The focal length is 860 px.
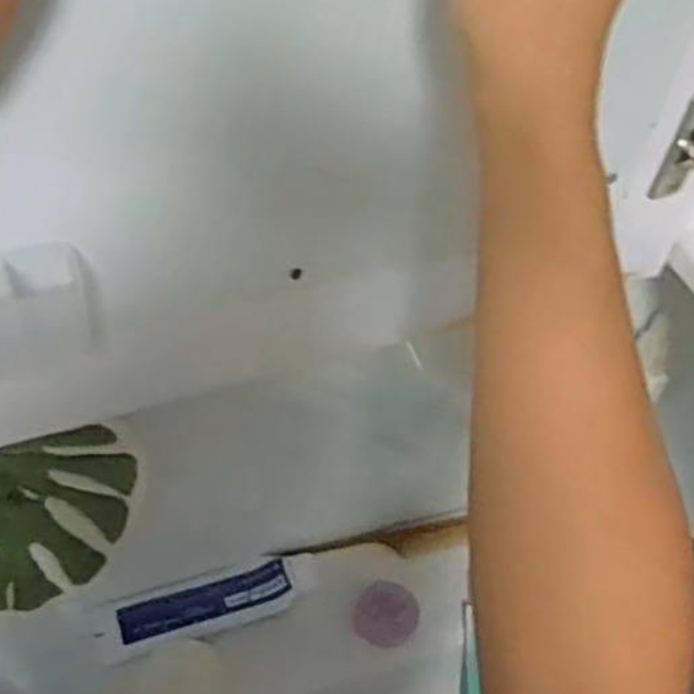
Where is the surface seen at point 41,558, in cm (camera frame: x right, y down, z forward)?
(-20.5, 14.2, 55.3)

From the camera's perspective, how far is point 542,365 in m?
0.288

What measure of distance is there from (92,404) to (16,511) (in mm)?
160

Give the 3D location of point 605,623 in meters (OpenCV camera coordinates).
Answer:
(0.085, 0.092, 0.280)

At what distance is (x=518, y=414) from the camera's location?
0.294 meters

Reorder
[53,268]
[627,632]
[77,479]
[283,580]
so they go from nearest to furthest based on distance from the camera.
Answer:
[627,632] < [53,268] < [77,479] < [283,580]

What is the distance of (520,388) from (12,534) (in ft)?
1.243

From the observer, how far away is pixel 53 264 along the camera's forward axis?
1.115ft

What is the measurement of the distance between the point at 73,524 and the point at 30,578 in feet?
0.195

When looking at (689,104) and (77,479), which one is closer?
(689,104)

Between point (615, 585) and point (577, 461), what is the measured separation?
42 millimetres

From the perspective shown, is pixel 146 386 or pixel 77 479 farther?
pixel 77 479

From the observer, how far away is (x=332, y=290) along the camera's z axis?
432 mm

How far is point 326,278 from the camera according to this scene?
42.2 centimetres

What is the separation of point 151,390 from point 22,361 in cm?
7.7

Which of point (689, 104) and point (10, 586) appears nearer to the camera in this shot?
point (689, 104)

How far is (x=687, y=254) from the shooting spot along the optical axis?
523 millimetres

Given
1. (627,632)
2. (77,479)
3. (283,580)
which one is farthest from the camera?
(283,580)

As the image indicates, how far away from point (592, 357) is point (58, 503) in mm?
373

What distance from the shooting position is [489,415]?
30.2cm

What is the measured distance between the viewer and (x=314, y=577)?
704mm

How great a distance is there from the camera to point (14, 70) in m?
0.279

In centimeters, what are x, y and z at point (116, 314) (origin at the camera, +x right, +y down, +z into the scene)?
(-10.1, -1.3, 37.5)
